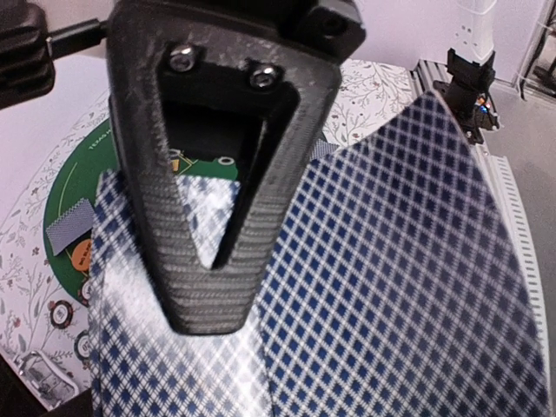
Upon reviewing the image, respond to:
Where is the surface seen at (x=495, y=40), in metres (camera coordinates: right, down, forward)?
(0.547, -0.409, 0.517)

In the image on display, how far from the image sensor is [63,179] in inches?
17.18

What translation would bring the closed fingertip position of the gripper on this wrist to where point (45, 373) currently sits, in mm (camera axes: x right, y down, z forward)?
(-285, 156, 154)

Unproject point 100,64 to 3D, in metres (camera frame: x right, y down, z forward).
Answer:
(-0.420, -0.335, 0.569)

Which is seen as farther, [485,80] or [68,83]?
[68,83]

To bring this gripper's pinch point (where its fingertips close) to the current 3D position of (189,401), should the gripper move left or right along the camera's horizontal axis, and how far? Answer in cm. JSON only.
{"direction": "left", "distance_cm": 1.9}

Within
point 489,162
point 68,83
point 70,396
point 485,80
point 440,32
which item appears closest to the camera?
point 70,396

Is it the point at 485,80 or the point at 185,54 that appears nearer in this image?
the point at 185,54

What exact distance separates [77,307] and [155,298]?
352mm

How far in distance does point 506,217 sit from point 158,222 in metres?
0.467

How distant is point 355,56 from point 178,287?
75.8 centimetres

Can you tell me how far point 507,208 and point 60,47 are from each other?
1.684 ft

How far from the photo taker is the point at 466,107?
452mm

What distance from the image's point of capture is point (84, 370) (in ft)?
0.844

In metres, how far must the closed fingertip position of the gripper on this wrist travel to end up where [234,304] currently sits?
0.043

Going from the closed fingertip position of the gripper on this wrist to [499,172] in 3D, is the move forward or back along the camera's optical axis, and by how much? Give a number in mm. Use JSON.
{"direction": "forward", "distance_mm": 305}

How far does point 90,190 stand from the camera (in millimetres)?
415

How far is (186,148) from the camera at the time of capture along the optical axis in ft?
0.296

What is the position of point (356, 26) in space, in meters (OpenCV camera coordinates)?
(0.022, -0.048, 0.067)

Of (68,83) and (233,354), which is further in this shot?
(68,83)

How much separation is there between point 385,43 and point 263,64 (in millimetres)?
719

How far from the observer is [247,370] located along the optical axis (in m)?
0.062

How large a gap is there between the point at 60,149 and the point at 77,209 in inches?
8.31

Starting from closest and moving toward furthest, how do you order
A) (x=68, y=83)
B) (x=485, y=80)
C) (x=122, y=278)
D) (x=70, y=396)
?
1. (x=122, y=278)
2. (x=70, y=396)
3. (x=485, y=80)
4. (x=68, y=83)

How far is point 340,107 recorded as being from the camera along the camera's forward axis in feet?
1.654

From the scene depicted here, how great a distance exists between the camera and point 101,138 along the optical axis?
1.615 ft

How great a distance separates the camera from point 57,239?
1.171 ft
